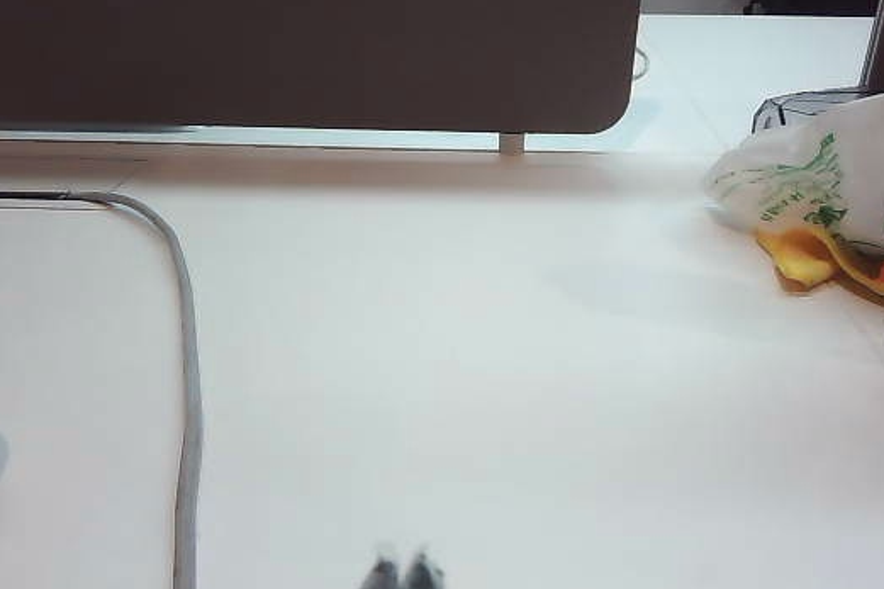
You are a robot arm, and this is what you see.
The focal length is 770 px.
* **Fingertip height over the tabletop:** 158 mm
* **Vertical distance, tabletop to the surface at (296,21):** 131 mm
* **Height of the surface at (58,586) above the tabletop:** 0 mm
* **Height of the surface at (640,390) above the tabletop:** 0 mm
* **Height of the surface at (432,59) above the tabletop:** 100 mm
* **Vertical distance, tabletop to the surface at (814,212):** 32 mm
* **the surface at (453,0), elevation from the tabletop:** 146 mm
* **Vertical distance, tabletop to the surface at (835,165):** 68 mm
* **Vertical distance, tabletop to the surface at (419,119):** 49 mm
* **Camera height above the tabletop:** 235 mm
